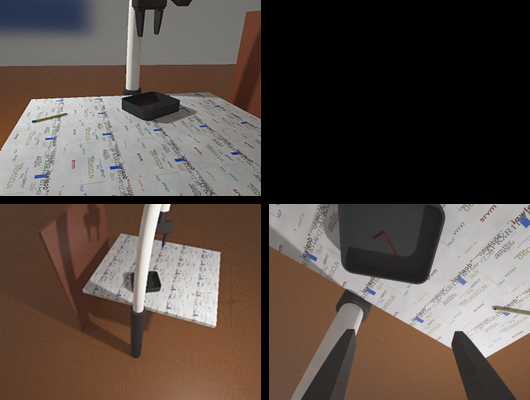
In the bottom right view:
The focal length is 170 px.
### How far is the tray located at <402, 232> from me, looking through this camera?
The tray located at <402, 232> sits about 36 cm away.

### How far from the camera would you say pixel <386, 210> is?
Approximately 33 cm.

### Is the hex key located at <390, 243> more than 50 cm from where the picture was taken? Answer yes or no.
No

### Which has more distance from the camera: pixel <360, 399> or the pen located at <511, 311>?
Pixel <360, 399> is deeper.

